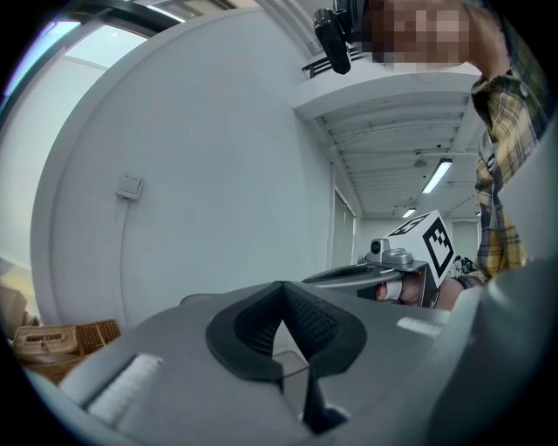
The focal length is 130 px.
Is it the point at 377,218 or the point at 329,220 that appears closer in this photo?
the point at 329,220

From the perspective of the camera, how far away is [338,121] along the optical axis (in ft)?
4.58

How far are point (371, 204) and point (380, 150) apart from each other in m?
2.80

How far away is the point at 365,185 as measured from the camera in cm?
286.7

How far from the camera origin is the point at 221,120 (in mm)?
554

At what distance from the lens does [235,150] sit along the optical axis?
0.64 meters

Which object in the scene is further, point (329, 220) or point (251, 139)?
point (329, 220)

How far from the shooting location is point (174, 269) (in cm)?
40.9

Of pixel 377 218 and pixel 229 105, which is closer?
pixel 229 105

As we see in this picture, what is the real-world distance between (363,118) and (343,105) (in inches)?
21.47

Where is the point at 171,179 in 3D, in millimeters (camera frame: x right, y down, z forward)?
(-420, -157, 405)

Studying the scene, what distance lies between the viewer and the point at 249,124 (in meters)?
0.70

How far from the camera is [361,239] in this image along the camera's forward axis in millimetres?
4743

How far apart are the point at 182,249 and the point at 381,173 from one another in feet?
10.68

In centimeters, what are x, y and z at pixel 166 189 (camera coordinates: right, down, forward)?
(-42.7, -11.4, 39.5)

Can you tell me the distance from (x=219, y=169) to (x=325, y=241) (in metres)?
1.55

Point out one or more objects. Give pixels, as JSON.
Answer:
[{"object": "basket", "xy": [62, 339]}]

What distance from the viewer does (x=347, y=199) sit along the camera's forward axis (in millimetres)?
3281
